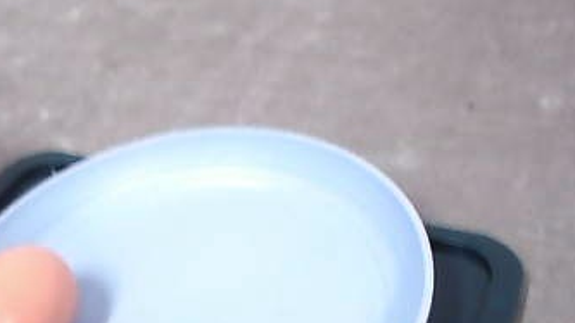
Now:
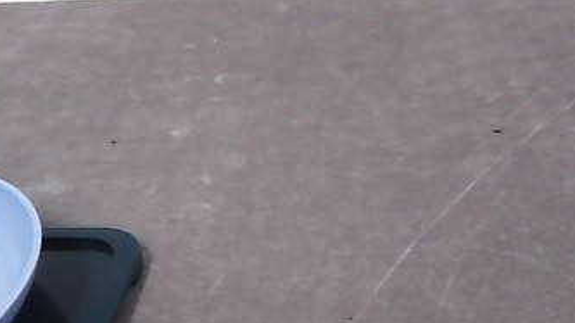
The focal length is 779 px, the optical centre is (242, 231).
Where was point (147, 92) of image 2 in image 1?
[506, 40]
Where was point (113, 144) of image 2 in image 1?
[470, 109]
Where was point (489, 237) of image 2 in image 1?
out of view
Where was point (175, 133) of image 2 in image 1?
[544, 104]
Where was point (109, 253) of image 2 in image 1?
[486, 270]
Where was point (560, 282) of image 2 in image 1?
out of view
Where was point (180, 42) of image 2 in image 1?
out of view
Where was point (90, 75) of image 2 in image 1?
[437, 7]
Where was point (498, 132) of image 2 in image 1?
out of view
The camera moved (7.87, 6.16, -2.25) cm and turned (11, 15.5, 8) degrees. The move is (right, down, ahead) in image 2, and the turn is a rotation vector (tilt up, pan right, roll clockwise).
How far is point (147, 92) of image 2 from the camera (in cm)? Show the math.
Match in image 1: (506, 40)
Lens distortion: small
With the camera's turn undone = (506, 40) rotated by (-11, -15.5, -8) degrees = (265, 181)
Disparity in x = 265 - 147 = 118 px
Pixels from centre = 265 - 242 = 23 px
Depth = (focal length * move right - pixels from centre * move ahead) / disparity = (779 * 7.87 - 23 * (-2.25)) / 118 = (6130.73 - (-51.75)) / 118 = 6182.48 / 118 = 52.4 cm
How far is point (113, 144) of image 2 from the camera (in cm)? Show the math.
Match in image 1: (470, 109)
Lens distortion: small
With the camera's turn undone = (470, 109) rotated by (-11, -15.5, -8) degrees = (244, 247)
Disparity in x = 244 - 113 = 131 px
Pixels from centre = 244 - 242 = 2 px
Depth = (focal length * move right - pixels from centre * move ahead) / disparity = (779 * 7.87 - 2 * (-2.25)) / 131 = (6130.73 - (-4.5)) / 131 = 6135.23 / 131 = 46.8 cm
